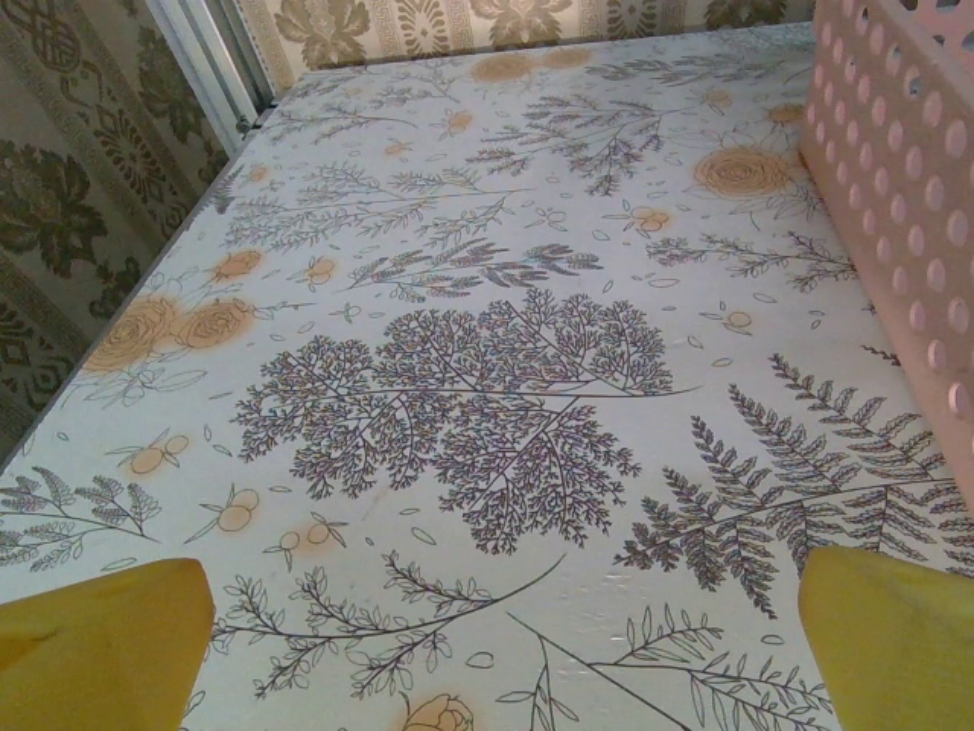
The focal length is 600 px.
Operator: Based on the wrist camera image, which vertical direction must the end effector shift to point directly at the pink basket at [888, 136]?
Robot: up
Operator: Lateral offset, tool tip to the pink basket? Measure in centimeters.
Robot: right: 11.7
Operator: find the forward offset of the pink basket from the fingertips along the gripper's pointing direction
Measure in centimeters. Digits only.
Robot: 12.0
